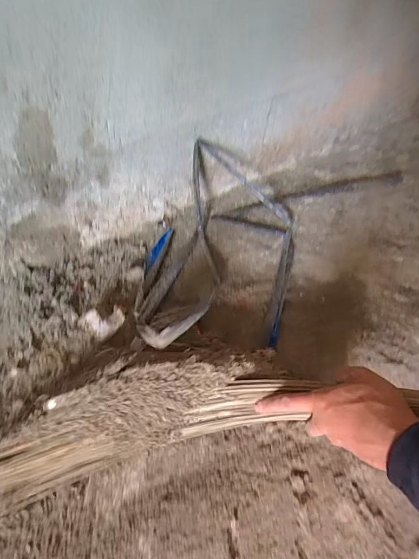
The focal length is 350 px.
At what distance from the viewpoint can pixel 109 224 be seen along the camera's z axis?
0.727 m

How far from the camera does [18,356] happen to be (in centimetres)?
55.5

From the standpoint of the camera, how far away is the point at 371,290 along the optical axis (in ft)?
1.971

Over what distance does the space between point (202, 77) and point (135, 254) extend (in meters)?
0.362

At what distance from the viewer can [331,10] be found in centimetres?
68.3

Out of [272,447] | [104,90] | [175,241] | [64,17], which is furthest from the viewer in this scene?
[175,241]

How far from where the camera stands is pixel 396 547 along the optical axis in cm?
35.1

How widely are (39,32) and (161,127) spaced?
0.235 m

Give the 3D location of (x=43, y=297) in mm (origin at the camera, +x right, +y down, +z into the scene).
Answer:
(-306, 33, 635)

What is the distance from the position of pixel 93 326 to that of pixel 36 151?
29.7cm

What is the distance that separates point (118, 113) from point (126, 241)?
0.260 meters

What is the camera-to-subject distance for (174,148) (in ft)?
2.335

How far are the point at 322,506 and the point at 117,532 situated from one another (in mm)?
226

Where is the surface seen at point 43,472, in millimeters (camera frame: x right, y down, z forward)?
(-199, 232, 411)

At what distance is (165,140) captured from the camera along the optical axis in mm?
685

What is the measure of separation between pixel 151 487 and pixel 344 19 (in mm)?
923

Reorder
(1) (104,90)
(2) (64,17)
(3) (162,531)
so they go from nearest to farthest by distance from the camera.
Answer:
(3) (162,531), (2) (64,17), (1) (104,90)

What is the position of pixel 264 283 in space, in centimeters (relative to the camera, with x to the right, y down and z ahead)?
(10.0, 0.7, 62.9)

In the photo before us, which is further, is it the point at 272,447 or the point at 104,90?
the point at 104,90

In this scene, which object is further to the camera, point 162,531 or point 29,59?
point 29,59

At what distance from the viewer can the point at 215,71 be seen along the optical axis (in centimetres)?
65.4

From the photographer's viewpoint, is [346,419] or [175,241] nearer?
[346,419]

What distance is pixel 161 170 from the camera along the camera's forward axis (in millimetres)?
730
